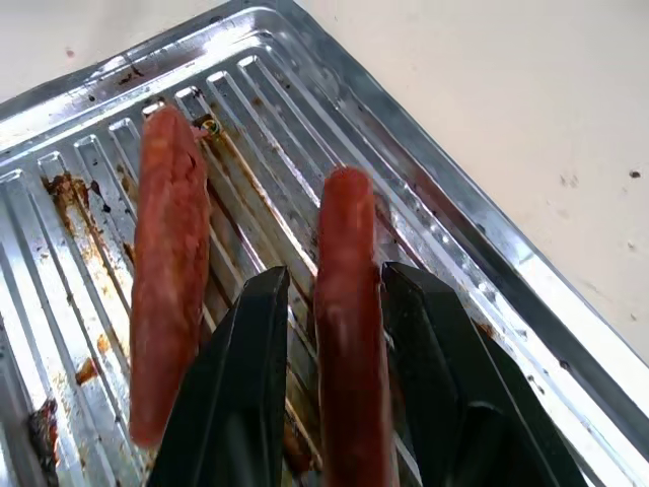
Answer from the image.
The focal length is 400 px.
Tell me the distance between the camera and the spot at (73, 426). Tell me briefly. 4.1 inches or so.
How far back from the lens is the spot at (286, 70)? Tell me briefly. Its depth is about 5.9 inches.
How far off is the spot at (518, 383) from whoever took this picture? Tell me briefly. Roughly 2.4 inches.
If I'm looking through this camera, how far away is the spot at (460, 129)? Tell me briefly. It's 5.5 inches away.
